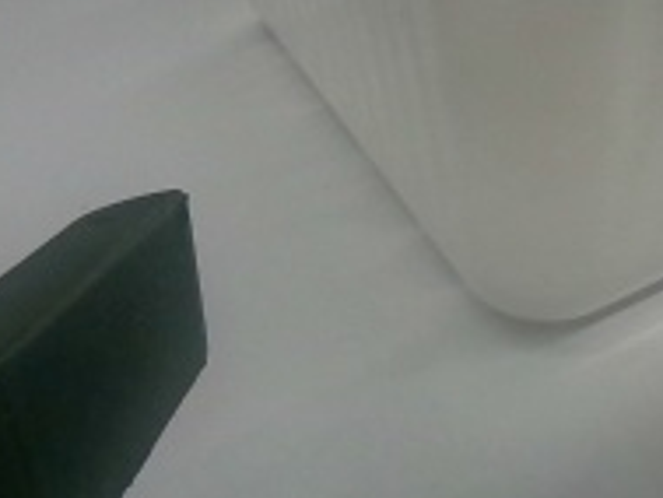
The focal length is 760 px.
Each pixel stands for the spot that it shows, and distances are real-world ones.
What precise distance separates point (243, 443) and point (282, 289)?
0.047 metres

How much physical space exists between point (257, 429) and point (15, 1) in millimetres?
288

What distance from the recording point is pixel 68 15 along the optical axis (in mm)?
361

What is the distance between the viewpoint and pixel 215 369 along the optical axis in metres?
0.190

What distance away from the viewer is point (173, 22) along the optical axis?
1.121ft

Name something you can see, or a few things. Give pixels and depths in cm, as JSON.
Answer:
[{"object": "box", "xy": [626, 54], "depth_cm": 12.0}]

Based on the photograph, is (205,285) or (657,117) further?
(205,285)

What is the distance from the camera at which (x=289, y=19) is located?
25.5cm

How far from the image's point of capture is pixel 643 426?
15.4 centimetres

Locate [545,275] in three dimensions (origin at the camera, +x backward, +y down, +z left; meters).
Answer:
(-0.160, 0.006, -0.046)

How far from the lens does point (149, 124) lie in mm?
280

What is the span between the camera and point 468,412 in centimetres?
16.6

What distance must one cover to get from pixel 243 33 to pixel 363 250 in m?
0.148

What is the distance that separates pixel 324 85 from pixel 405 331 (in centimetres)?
9.7

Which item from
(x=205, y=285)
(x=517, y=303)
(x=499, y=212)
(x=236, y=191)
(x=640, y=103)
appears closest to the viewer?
(x=640, y=103)

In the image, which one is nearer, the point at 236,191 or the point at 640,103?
the point at 640,103

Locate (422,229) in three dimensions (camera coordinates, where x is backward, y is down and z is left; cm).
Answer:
(-21.5, -0.5, -2.6)

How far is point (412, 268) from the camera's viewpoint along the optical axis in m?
0.203
